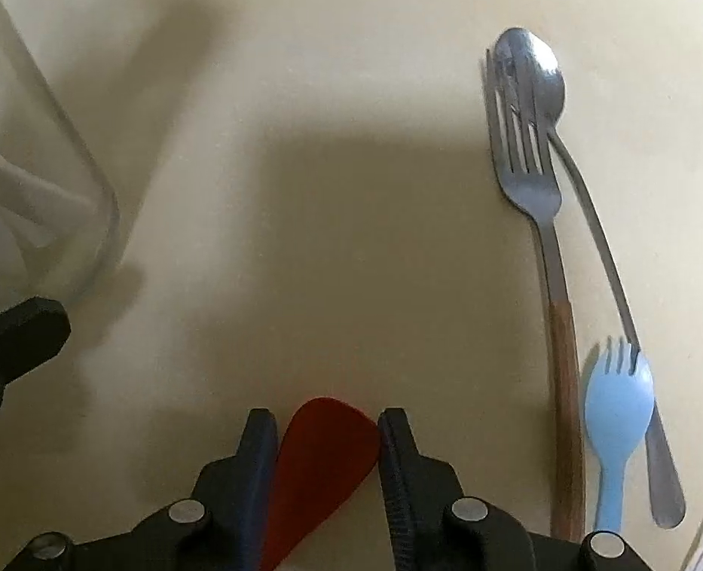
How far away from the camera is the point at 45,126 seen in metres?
0.15

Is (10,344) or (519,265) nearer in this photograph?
(10,344)

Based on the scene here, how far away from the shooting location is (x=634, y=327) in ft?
0.44

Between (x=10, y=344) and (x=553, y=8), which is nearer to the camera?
(x=10, y=344)

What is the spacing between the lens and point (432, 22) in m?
0.17

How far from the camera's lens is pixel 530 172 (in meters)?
0.15

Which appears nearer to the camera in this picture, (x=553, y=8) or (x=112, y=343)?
(x=112, y=343)

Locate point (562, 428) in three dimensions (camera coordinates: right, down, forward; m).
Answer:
(0.063, 0.041, 0.124)

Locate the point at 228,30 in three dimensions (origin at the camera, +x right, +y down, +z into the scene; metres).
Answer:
(-0.049, -0.106, 0.167)

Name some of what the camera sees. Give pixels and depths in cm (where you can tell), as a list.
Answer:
- blue spork [618,410]: 12.3 cm
- jar [26,184]
- cream counter [328,93]: 15.6 cm
- metal spoon [534,78]: 15.7 cm
- red spoon [320,471]: 11.6 cm
- wooden-handled metal fork [534,184]: 14.5 cm

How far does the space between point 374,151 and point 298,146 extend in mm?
25

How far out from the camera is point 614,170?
0.15 meters

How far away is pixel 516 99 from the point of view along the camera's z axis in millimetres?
156

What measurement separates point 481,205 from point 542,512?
0.10 metres

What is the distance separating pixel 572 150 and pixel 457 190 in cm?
5.1

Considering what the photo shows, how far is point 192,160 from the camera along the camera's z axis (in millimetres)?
147

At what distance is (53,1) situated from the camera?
0.593 feet

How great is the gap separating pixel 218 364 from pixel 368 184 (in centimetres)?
7.2
